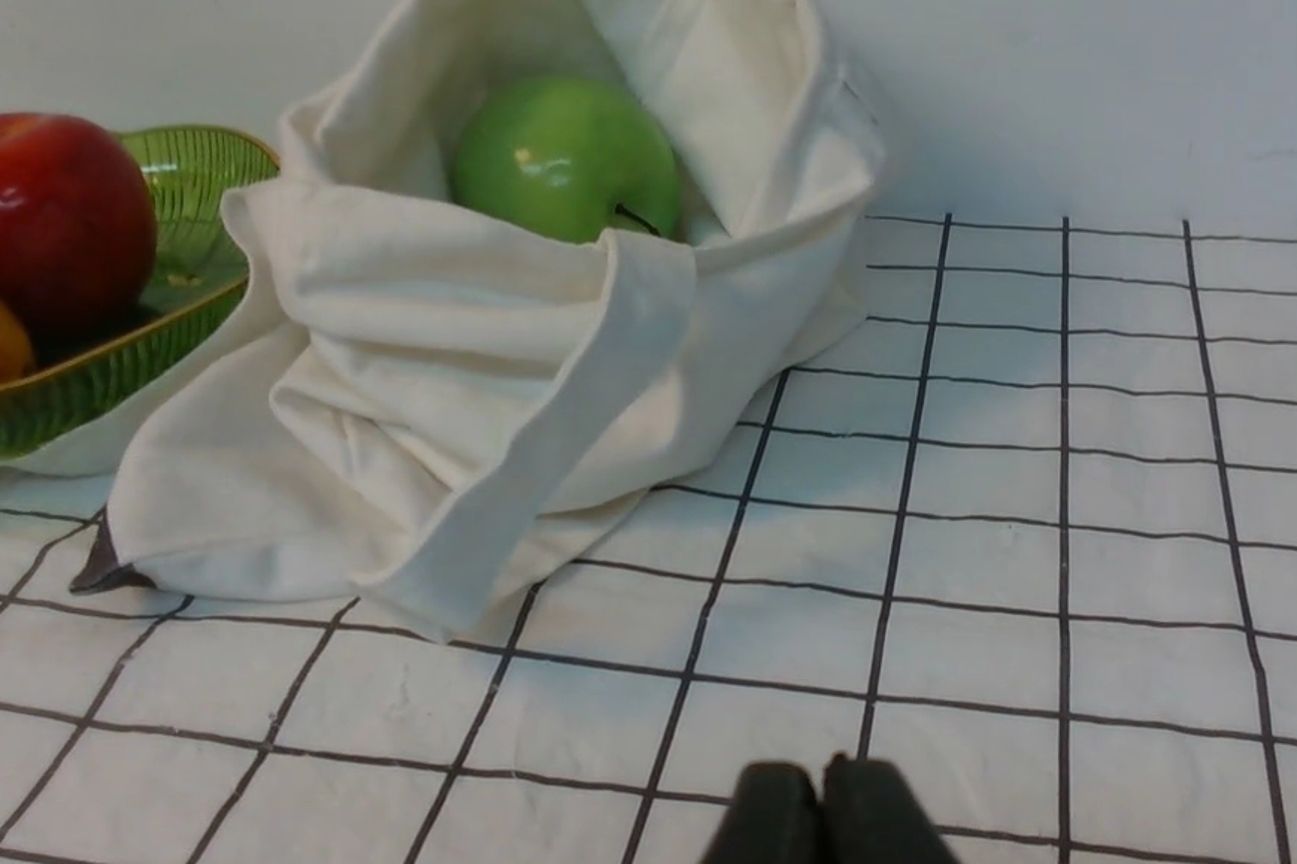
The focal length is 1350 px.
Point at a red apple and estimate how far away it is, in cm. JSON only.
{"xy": [20, 185], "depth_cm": 43.2}
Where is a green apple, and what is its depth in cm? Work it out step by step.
Position in the image: (563, 148)
Endpoints: (454, 158), (675, 158)
Apparent size = 675 - 454 = 221 px
Physical size ≈ 7.5 cm
Distance from the camera = focal length × physical size / apparent size = 1350 × 7.5 / 221 = 45.8 cm
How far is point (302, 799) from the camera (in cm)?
31.1
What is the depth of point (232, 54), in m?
0.574
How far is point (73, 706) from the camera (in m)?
0.333
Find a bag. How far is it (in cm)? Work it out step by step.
Position in the image: (484, 376)
Endpoints: (279, 137), (657, 484)
Apparent size = √((657 - 279)² + (484 - 137)²) = 513 px
Physical size ≈ 14.9 cm
Distance from the camera = focal length × physical size / apparent size = 1350 × 14.9 / 513 = 39.2 cm
